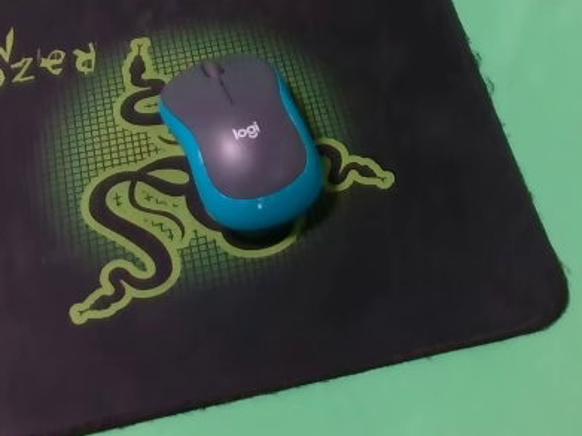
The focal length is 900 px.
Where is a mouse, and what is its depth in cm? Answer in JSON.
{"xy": [231, 113], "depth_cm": 37.1}
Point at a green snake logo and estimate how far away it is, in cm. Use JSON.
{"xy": [142, 203], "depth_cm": 39.2}
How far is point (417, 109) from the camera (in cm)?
41.0
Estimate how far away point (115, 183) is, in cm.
39.8
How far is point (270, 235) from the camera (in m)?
0.379
